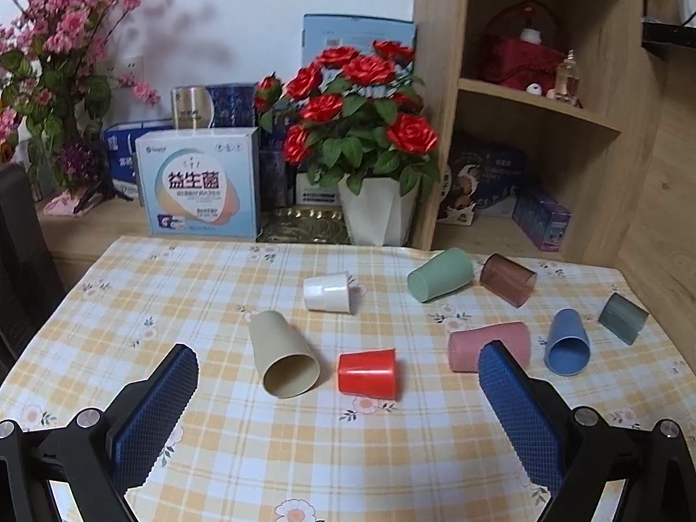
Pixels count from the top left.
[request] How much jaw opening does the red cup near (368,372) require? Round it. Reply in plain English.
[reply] Edge to edge, the red cup near (368,372) spans 3in.
